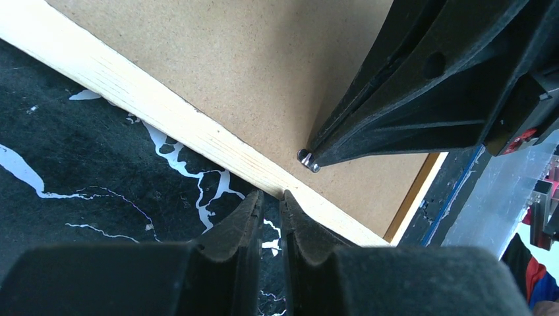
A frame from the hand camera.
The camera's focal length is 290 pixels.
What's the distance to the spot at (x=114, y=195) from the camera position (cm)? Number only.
11.9
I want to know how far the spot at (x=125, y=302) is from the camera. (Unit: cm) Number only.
2.9
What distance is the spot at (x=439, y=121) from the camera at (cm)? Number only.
12.4
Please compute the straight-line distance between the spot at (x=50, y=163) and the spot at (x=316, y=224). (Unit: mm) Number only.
99
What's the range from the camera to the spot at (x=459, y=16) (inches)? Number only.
3.3
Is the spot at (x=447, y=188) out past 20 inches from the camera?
no
